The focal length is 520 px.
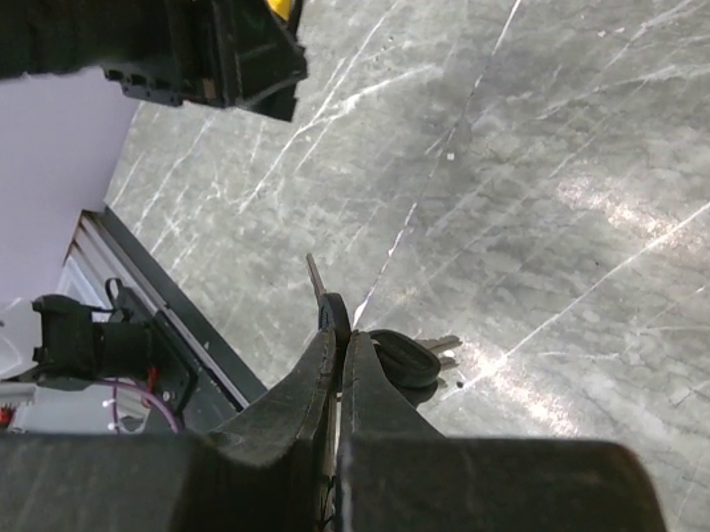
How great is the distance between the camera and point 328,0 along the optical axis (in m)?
0.50

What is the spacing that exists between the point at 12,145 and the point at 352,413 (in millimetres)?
766

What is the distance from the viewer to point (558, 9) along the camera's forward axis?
1.133ft

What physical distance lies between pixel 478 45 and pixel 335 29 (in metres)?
0.16

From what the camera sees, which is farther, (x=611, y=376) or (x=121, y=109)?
(x=121, y=109)

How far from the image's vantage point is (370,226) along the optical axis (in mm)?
424

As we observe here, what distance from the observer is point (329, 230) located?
453 millimetres

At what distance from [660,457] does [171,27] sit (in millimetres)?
325

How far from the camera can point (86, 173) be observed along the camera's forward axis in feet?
2.49

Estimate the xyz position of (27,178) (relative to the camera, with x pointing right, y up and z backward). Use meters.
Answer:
(-0.447, 0.119, -0.714)

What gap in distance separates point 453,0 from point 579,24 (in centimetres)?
10.8

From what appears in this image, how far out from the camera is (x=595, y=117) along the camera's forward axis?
320 millimetres

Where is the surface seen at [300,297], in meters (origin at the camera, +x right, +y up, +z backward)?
(-0.048, -0.029, -0.466)

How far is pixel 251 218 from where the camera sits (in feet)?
1.73

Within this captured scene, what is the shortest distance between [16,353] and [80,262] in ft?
1.09

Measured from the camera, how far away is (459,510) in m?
0.03

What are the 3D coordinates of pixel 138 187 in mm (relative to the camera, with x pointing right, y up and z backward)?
(-286, 103, -695)

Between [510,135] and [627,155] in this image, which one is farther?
[510,135]

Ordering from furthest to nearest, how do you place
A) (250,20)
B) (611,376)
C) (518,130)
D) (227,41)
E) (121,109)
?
(121,109)
(518,130)
(611,376)
(250,20)
(227,41)

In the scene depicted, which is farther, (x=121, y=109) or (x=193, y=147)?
(x=121, y=109)

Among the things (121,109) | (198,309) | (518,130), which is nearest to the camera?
(518,130)

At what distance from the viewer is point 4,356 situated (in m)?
0.46

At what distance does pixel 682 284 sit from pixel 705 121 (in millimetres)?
90
